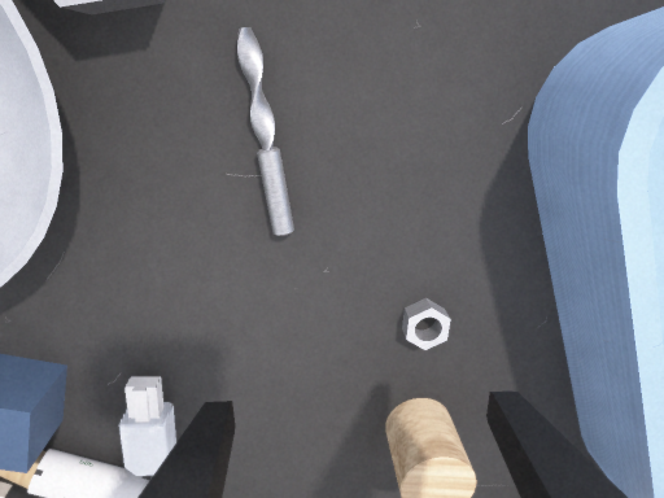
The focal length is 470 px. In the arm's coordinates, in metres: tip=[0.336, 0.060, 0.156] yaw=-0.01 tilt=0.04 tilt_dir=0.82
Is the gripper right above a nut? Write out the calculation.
Nut: pixel (428, 333)
Going straight down, the gripper lands at: (342, 297)
Gap right in the image ~ 0.034 m
Gap up in the image ~ -0.016 m
Image right, in the arm's axes = (cos(yaw), sin(yaw)) = (cos(-0.01), sin(-0.01)) = (1.000, -0.010)
Image up, in the arm's axes = (-sin(yaw), cos(yaw)) = (0.010, 1.000)
Move = gap right * image right + gap up * image up = 0.034 * (1.000, -0.010) + (-0.016) * (0.010, 1.000) = (0.034, -0.016) m
Target = tip + move = (0.336, 0.060) + (0.034, -0.016) = (0.370, 0.044) m
Distance to move = sqrt(0.034**2 + (-0.016)**2) = 0.038 m
Lined up (within 0.02 m)? 0.038 >= 0.02, so no
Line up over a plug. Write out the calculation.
Plug: pixel (147, 427)
Going straight down, the gripper lands at: (342, 297)
Gap right in the image ~ -0.076 m
Gap up in the image ~ -0.045 m
Image right, in the arm's axes = (cos(yaw), sin(yaw)) = (cos(-0.01), sin(-0.01)) = (1.000, -0.010)
Image up, in the arm's axes = (-sin(yaw), cos(yaw)) = (0.010, 1.000)
Move = gap right * image right + gap up * image up = -0.076 * (1.000, -0.010) + (-0.045) * (0.010, 1.000) = (-0.076, -0.044) m
Target = tip + move = (0.336, 0.060) + (-0.076, -0.044) = (0.260, 0.016) m
Distance to move = sqrt((-0.076)**2 + (-0.044)**2) = 0.088 m
Lined up already (within 0.02 m)? 0.088 >= 0.02, so no
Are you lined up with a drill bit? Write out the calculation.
Drill bit: pixel (265, 135)
Going straight down, the gripper lands at: (342, 297)
Gap right in the image ~ -0.025 m
Gap up in the image ~ 0.063 m
Image right, in the arm's axes = (cos(yaw), sin(yaw)) = (cos(-0.01), sin(-0.01)) = (1.000, -0.010)
Image up, in the arm's axes = (-sin(yaw), cos(yaw)) = (0.010, 1.000)
Move = gap right * image right + gap up * image up = -0.025 * (1.000, -0.010) + 0.063 * (0.010, 1.000) = (-0.024, 0.063) m
Target = tip + move = (0.336, 0.060) + (-0.024, 0.063) = (0.312, 0.123) m
Distance to move = sqrt((-0.024)**2 + 0.063**2) = 0.067 m
Lined up (within 0.02 m)? 0.067 >= 0.02, so no
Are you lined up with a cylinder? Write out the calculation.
Cylinder: pixel (428, 451)
Going straight down, the gripper lands at: (342, 297)
Gap right in the image ~ 0.029 m
Gap up in the image ~ -0.050 m
Image right, in the arm's axes = (cos(yaw), sin(yaw)) = (cos(-0.01), sin(-0.01)) = (1.000, -0.010)
Image up, in the arm's axes = (-sin(yaw), cos(yaw)) = (0.010, 1.000)
Move = gap right * image right + gap up * image up = 0.029 * (1.000, -0.010) + (-0.050) * (0.010, 1.000) = (0.029, -0.050) m
Target = tip + move = (0.336, 0.060) + (0.029, -0.050) = (0.365, 0.010) m
Distance to move = sqrt(0.029**2 + (-0.050)**2) = 0.058 m
Lined up (within 0.02 m)? 0.058 >= 0.02, so no
